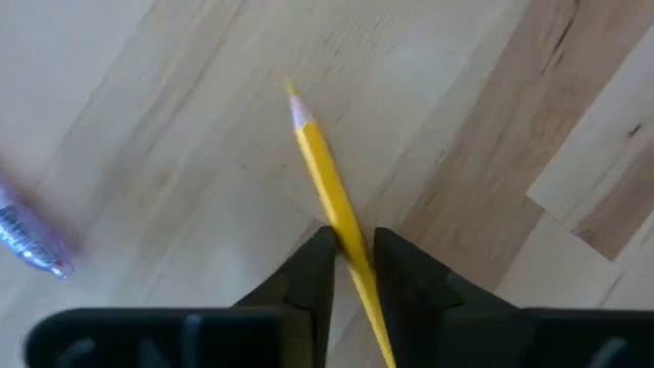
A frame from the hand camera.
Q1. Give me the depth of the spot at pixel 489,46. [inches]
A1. approx. 3.9 inches

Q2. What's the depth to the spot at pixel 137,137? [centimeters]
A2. approx. 9.4 centimeters

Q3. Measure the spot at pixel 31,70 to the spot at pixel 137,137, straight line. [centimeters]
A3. approx. 3.2 centimeters

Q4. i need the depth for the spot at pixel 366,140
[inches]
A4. approx. 4.0 inches

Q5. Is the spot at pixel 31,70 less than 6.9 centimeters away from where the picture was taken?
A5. nope

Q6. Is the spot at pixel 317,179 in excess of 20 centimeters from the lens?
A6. nope

